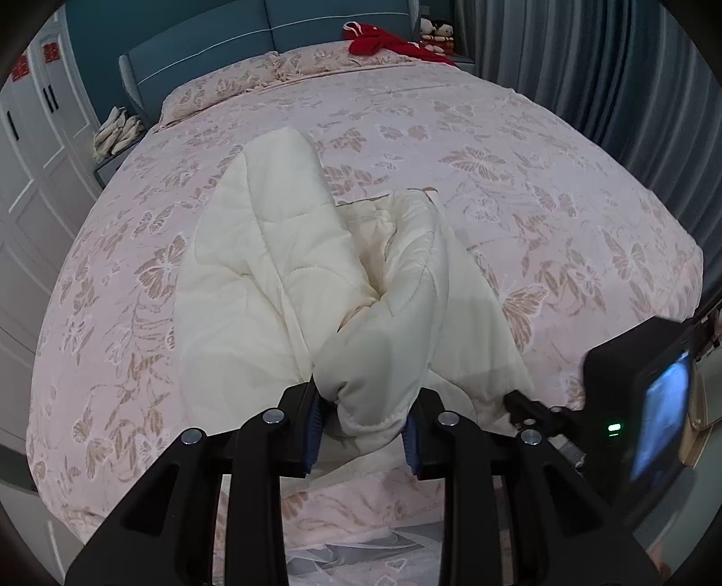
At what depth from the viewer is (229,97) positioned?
1.011 m

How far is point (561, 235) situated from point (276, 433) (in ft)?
1.509

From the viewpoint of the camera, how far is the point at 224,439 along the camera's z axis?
72mm

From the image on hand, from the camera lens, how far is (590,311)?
0.269 m

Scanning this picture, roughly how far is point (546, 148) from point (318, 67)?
1.134 m

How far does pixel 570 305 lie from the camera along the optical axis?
0.278m

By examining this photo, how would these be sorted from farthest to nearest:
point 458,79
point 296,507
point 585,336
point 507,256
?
point 458,79 > point 507,256 > point 585,336 > point 296,507

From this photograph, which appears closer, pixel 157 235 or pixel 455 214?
pixel 455 214

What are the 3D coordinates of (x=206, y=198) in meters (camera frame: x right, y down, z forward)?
(-0.318, -0.194, 0.487)

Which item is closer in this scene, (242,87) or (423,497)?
(423,497)

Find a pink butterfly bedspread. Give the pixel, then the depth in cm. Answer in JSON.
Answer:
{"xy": [518, 188], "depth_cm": 42.2}

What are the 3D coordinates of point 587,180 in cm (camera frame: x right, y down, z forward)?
(52.4, -26.0, 44.1)

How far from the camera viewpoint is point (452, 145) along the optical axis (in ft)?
1.694

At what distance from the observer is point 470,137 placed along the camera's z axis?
0.540 metres

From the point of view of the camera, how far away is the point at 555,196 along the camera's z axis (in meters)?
0.407

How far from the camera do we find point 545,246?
1.110ft

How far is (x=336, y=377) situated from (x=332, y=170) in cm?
47.0

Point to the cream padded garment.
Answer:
(289, 269)

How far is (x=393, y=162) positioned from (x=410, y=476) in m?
0.493
